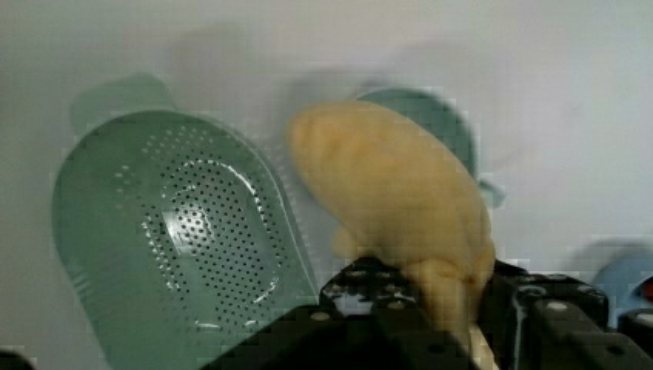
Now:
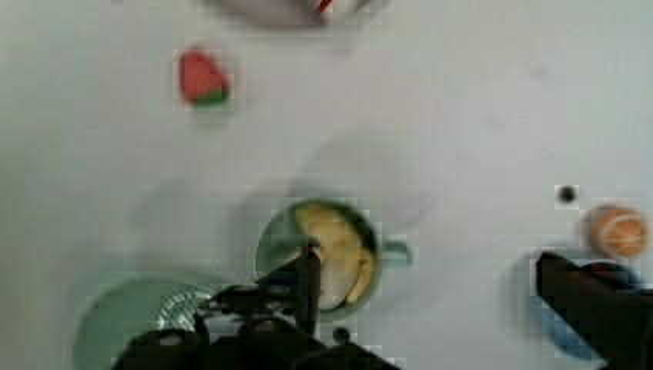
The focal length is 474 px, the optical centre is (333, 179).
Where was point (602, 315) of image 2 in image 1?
on the gripper
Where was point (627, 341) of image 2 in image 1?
on the gripper
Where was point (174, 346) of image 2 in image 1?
on the gripper
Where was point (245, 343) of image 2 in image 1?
on the gripper
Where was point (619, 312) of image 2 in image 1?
on the gripper
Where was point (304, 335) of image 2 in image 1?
on the gripper
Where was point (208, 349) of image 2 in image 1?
on the gripper
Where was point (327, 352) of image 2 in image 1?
on the gripper
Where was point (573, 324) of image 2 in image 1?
on the gripper
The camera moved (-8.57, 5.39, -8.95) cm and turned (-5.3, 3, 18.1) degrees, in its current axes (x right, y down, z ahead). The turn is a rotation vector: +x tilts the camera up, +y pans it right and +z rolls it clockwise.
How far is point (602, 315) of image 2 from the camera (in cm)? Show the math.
In image 1: it moves with the camera, so can't triangulate
Depth ≈ 13.3 cm
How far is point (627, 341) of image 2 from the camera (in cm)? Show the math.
In image 1: it moves with the camera, so can't triangulate
Depth ≈ 12.1 cm
